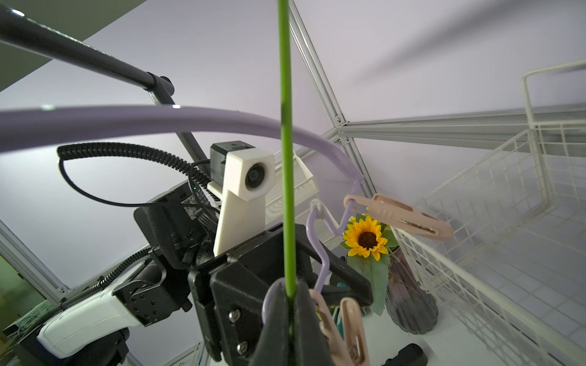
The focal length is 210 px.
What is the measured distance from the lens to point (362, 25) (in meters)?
0.354

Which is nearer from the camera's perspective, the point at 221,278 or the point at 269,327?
the point at 269,327

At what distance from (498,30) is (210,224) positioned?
1.059 feet

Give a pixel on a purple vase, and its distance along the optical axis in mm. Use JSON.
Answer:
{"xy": [409, 294], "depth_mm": 427}

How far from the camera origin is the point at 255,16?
22.36 inches

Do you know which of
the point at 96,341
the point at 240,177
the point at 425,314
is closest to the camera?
the point at 240,177

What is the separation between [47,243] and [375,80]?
1007 millimetres

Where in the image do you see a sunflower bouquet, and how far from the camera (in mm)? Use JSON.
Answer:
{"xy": [368, 237], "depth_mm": 383}

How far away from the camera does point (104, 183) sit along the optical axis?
23.97 inches

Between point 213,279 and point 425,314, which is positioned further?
point 425,314

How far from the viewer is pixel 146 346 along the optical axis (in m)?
0.752

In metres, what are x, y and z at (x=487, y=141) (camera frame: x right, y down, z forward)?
(0.222, -0.039, 0.230)

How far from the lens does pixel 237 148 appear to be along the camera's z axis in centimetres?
14.9

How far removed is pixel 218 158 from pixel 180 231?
9.7 centimetres

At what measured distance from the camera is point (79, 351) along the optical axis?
0.864 ft

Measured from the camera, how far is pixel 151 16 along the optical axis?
542 mm

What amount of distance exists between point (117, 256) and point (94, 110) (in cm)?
81.5

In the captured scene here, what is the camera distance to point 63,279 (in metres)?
0.658

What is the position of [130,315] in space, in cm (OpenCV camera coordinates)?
(-18.3, 14.7, 23.6)
